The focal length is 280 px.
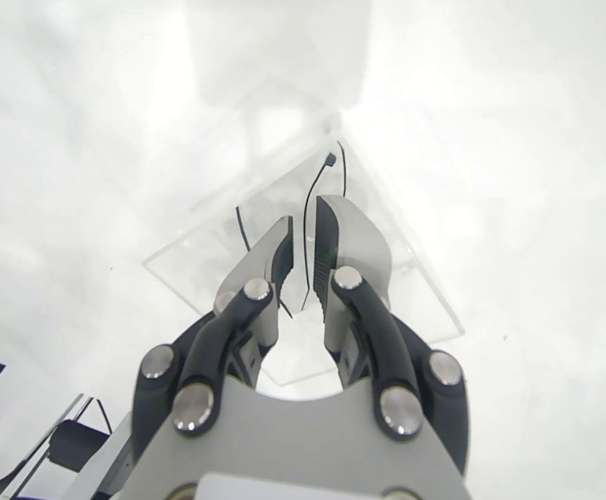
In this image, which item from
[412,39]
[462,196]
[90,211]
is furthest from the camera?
[90,211]

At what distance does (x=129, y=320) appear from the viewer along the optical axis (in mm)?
198

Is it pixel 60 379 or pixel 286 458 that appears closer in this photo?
pixel 286 458

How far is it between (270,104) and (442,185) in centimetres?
8.3

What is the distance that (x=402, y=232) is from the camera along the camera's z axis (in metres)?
0.134

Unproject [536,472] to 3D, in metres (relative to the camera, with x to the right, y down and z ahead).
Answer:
(0.196, 0.183, 0.257)

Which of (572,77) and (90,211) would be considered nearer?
(572,77)

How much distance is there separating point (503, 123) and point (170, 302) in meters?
0.201

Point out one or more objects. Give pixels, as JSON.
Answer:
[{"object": "clear tray", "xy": [416, 285]}]

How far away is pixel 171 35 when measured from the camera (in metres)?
0.094

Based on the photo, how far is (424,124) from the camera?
0.104 m

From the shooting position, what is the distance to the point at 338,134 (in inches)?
4.30

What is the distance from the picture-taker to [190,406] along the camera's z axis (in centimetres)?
6.2

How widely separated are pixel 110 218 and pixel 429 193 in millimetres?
166

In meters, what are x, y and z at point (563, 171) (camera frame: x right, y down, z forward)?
(0.107, -0.033, 0.109)

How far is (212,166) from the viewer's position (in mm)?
123

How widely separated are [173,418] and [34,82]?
0.489 feet

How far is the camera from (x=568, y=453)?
0.233m
